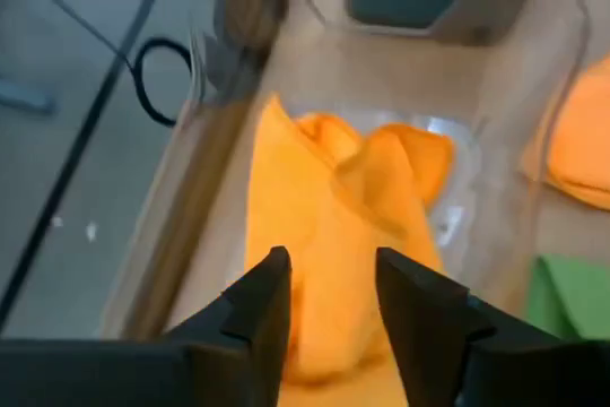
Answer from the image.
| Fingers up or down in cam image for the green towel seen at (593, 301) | Down. |
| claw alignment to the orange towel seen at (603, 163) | Right by 6.0 inches, then up by 0.4 inches. |
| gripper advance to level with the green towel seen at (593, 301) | 1.5 inches. |
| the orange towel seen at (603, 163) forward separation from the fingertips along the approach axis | 3.7 inches. |
